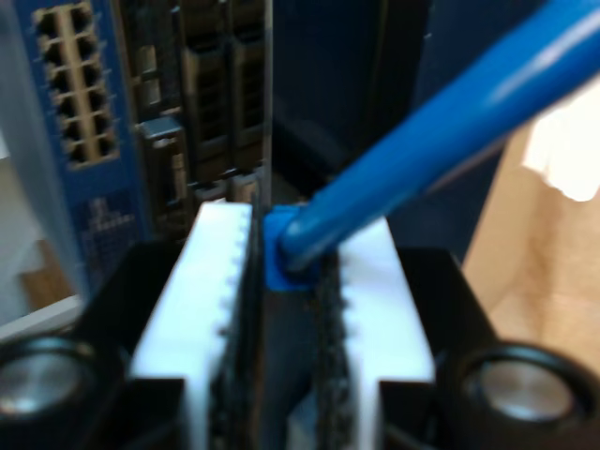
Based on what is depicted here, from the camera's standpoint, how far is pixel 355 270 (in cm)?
8.7

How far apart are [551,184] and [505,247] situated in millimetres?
59

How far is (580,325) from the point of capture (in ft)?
1.135

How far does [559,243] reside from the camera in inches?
13.59

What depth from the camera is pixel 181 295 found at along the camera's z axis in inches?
3.13

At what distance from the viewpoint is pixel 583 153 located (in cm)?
31.7

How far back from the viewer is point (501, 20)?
367 mm

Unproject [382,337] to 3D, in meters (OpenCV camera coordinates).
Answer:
(0.009, 0.015, 0.072)

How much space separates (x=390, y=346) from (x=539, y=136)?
11.86 inches

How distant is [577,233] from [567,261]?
1.9 centimetres

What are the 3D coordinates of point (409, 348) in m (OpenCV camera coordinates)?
(0.013, 0.015, 0.070)

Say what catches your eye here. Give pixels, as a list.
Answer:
- cable [441, 131]

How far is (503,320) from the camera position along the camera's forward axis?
398 mm

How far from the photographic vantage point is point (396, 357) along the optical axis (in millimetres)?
69
